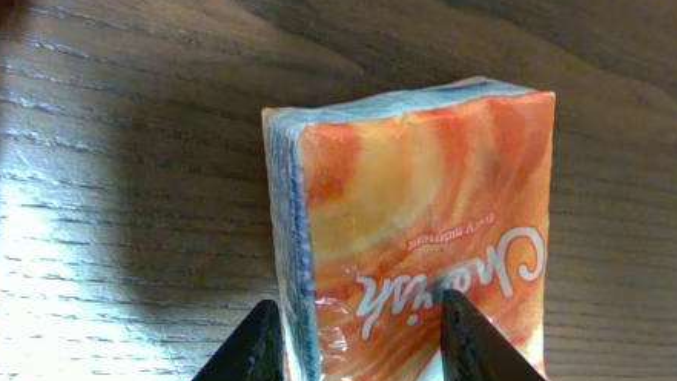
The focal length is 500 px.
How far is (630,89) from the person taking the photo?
5.11 inches

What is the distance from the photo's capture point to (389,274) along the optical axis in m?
0.088

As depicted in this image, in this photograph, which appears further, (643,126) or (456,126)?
(643,126)

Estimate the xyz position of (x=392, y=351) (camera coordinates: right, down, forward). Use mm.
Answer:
(10, 29, 92)

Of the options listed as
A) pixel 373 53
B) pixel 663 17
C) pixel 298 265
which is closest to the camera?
pixel 298 265

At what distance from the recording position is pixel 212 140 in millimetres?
98

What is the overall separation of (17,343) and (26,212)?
1.00 inches

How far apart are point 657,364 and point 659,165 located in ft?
0.219

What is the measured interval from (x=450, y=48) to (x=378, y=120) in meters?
0.040

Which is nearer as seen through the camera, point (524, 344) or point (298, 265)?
point (298, 265)

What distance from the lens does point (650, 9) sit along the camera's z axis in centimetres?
12.6

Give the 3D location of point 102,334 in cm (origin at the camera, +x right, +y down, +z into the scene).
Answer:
(-4.7, 2.8, 10.1)

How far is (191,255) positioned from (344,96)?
0.150 ft

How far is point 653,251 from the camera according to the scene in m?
0.147

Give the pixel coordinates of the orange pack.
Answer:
(416, 221)

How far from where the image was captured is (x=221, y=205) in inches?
4.02

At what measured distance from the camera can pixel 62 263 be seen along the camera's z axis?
0.095 meters

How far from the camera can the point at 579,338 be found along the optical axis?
0.145 meters
